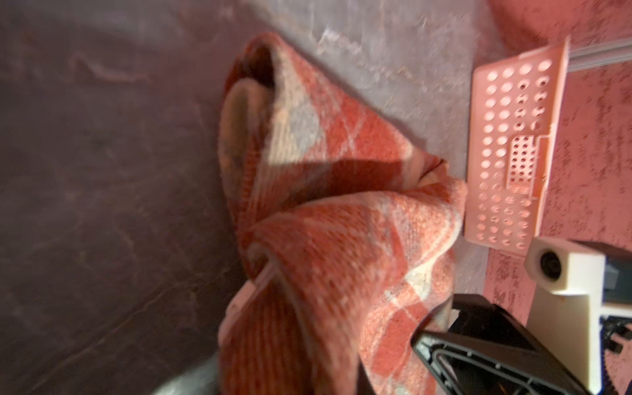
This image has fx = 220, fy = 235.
The z-distance from the camera to point column 184, row 212 is 7.8 centimeters.
Comparing point column 425, row 127 with point column 152, row 96, the nearer to the camera is point column 152, row 96.
Between point column 549, row 170 and point column 138, row 197, the lens is nearest to point column 138, row 197.
In this image, the depth of point column 514, row 96 is roughly 26.5 centimeters.
Looking through the camera, point column 101, row 78 is about 6.0 centimeters away.
